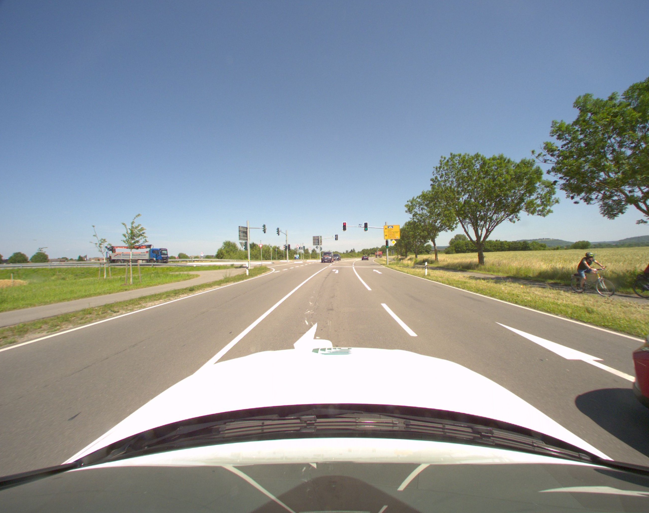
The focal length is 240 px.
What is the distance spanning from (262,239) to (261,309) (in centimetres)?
2411

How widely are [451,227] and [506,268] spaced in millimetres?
21586

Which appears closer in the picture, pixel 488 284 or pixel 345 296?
pixel 345 296

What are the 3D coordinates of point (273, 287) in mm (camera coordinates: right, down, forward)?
(-2385, 1461, 11574)

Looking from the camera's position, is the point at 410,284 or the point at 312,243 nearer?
the point at 410,284

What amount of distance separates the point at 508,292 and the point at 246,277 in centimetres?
1471

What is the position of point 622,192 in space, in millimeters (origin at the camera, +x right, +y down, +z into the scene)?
(13732, -2920, 10982)

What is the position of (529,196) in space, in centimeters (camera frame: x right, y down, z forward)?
(2053, -588, 2403)

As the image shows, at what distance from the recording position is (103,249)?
23.5 metres

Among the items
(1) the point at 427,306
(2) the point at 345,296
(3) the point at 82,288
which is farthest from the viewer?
(3) the point at 82,288

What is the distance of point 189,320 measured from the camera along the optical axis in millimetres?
5876

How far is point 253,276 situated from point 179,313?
11.6 metres

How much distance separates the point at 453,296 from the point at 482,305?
153cm

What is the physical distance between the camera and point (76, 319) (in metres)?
6.52

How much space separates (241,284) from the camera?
42.9 feet

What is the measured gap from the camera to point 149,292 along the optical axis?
1244 cm

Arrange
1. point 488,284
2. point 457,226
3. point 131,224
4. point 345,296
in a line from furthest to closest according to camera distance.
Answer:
point 457,226 > point 131,224 > point 488,284 > point 345,296

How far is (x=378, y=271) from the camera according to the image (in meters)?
21.2

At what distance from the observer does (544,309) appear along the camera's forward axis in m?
6.79

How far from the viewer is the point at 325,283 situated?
12744 millimetres

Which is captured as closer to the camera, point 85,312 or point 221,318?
point 221,318

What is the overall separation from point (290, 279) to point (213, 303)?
23.7ft

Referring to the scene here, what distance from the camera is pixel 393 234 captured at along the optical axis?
3473 cm
